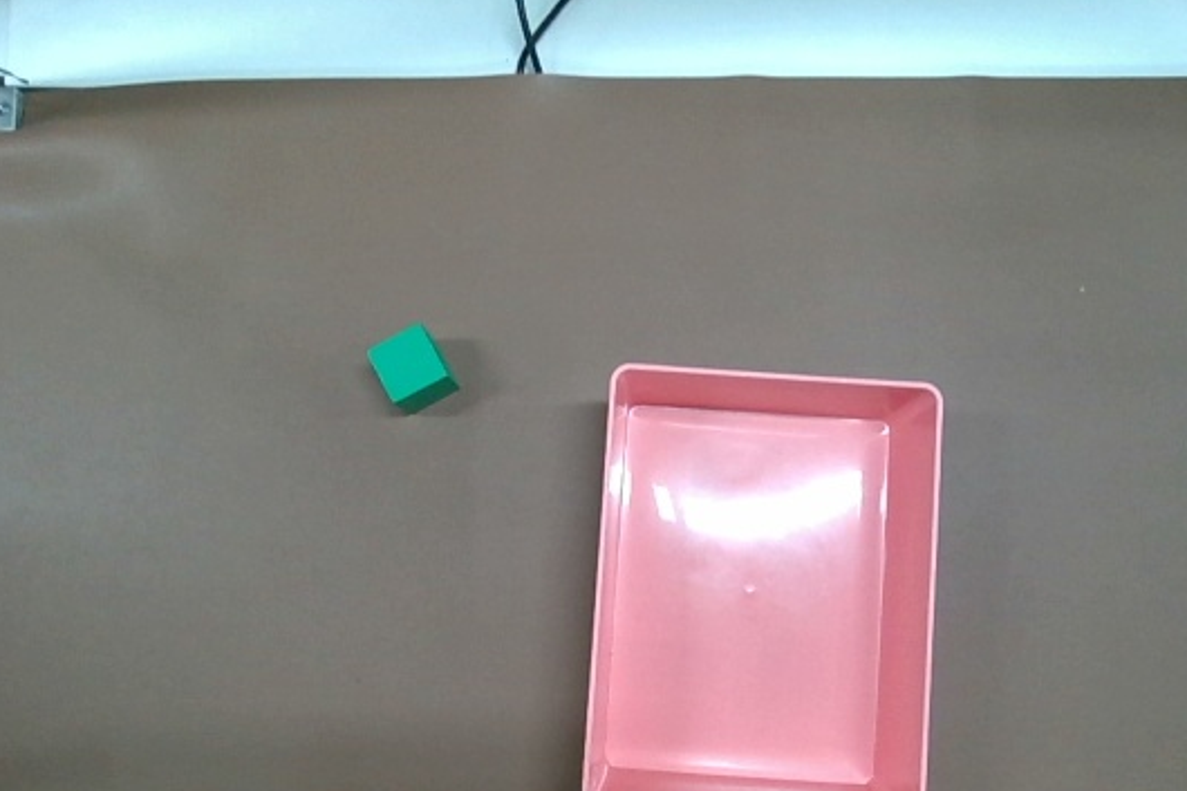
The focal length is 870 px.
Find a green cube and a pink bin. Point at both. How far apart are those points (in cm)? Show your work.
Green cube: pixel (408, 368), depth ≈ 68.3 cm
Pink bin: pixel (603, 597), depth ≈ 65.7 cm
Gap in the image plane ≈ 23.5 cm
Depth gap = 68.3 - 65.7 = 2.6 cm
Straight-line distance = √(gap in the image plane² + depth gap²) = √(23.5² + 2.6²) = 23.6 cm
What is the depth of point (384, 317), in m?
0.737
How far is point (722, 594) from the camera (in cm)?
71.7
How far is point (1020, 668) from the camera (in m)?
0.709
